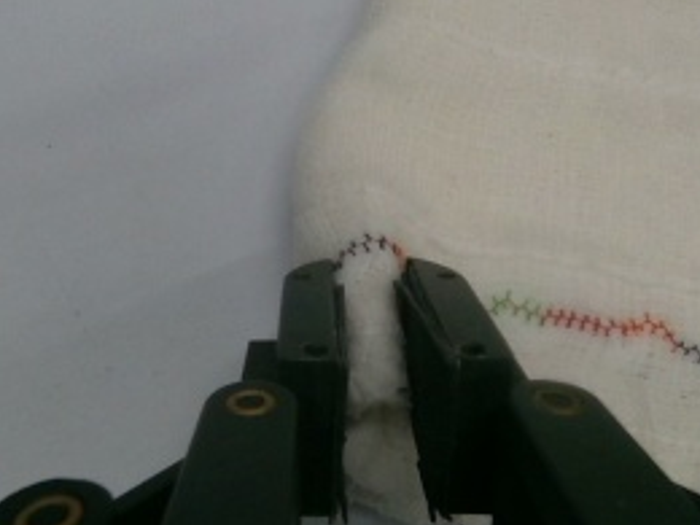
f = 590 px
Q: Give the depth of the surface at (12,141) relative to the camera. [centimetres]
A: Measured from the camera, the surface at (12,141) is 15.2 cm away.
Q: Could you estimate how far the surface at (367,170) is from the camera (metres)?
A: Along the camera's viewing axis, the surface at (367,170) is 0.119 m out.
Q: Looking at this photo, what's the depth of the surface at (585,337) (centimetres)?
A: Measured from the camera, the surface at (585,337) is 10.6 cm away.
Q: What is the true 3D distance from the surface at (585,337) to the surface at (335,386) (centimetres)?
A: Between the surface at (585,337) and the surface at (335,386), the distance is 5.3 cm.
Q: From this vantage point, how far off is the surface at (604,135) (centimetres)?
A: Relative to the camera, the surface at (604,135) sits at a depth of 13.6 cm.
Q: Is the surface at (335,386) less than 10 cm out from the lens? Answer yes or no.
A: Yes
